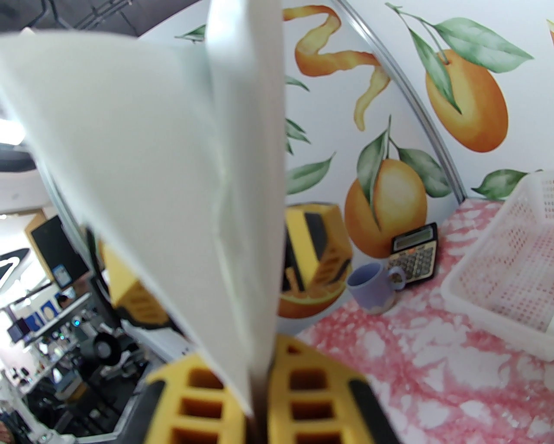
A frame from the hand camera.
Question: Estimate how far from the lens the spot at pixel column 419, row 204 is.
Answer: 75.5 centimetres

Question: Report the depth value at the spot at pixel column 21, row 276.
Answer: 316.6 centimetres

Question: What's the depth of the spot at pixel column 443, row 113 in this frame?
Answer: 63.3 centimetres

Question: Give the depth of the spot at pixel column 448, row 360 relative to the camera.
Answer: 31.6 centimetres

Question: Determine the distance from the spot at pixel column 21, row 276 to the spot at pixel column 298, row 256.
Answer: 493.3 centimetres

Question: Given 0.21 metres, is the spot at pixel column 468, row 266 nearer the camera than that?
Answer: nope

